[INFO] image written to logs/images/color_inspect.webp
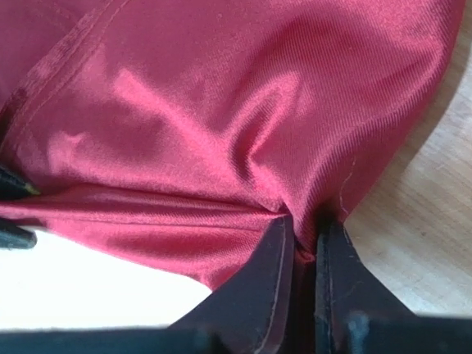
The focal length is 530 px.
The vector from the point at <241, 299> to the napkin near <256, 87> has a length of eight centimetres.
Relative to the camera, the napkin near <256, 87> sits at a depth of sixteen centimetres.
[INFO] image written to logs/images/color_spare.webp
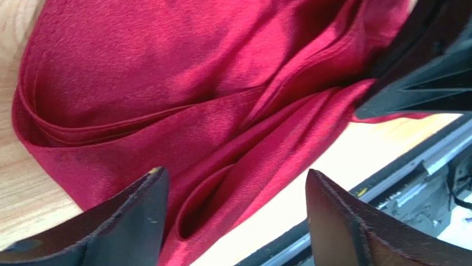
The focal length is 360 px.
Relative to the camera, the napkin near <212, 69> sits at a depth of eighteen centimetres.
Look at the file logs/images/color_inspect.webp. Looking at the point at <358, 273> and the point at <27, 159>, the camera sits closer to the point at <358, 273>.
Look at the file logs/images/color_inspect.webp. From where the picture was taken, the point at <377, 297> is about nine centimetres away.
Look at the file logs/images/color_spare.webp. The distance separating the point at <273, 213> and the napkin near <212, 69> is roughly eleven centimetres.
